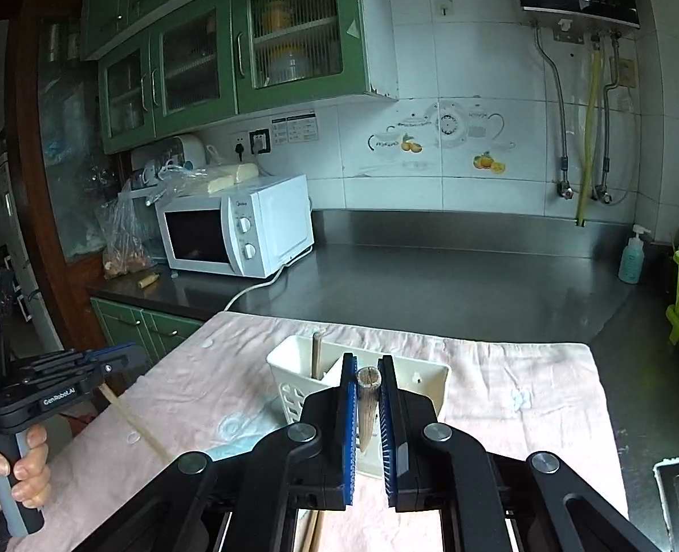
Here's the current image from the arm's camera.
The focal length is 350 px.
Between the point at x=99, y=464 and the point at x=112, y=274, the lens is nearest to the point at x=99, y=464.
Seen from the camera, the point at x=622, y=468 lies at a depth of 29.1 cm.
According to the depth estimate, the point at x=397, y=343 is 61.9 cm from the camera.
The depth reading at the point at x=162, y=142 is 115.6 cm.
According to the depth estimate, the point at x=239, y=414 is 48.7 cm from the camera.
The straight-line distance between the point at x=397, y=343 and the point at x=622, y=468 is 43.8 cm.
